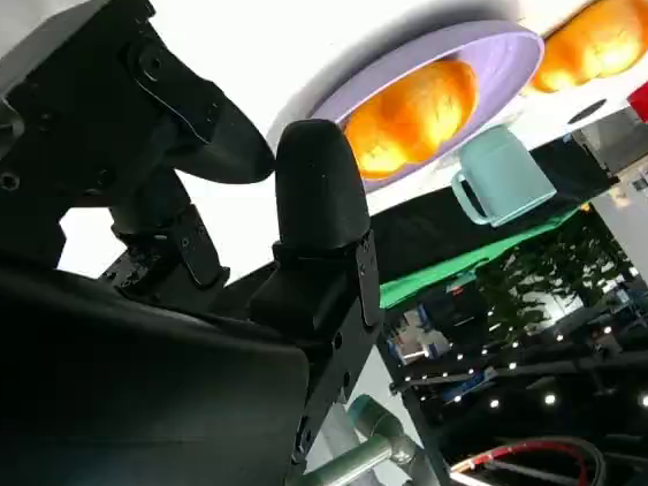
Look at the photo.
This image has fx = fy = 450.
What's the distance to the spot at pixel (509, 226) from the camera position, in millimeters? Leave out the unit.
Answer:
1025
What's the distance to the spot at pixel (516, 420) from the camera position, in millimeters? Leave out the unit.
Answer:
4579
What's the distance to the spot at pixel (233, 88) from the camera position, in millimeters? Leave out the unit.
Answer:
220
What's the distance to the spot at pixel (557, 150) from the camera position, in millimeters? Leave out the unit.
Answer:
1085
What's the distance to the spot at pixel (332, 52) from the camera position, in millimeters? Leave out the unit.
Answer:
231
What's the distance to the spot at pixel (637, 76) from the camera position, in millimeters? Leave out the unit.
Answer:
595
